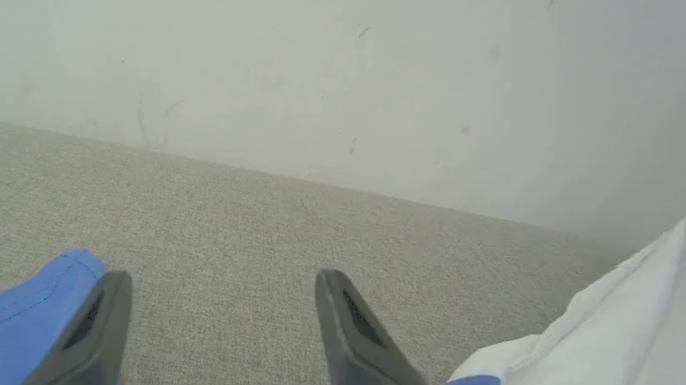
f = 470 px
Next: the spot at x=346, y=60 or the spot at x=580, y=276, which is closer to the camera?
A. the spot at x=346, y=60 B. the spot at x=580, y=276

B

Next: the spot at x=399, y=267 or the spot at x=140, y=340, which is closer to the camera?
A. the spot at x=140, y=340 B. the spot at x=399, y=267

A

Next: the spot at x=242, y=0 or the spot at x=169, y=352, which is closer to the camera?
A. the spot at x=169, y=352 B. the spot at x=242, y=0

A

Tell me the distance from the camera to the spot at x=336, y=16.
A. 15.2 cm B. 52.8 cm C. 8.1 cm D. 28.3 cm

B

